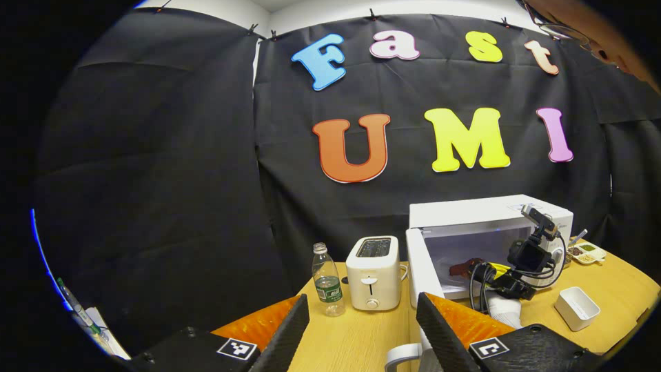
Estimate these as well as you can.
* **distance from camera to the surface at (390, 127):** 31.7 inches
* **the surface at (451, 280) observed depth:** 17.2 inches
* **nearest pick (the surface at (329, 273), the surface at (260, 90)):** the surface at (329, 273)
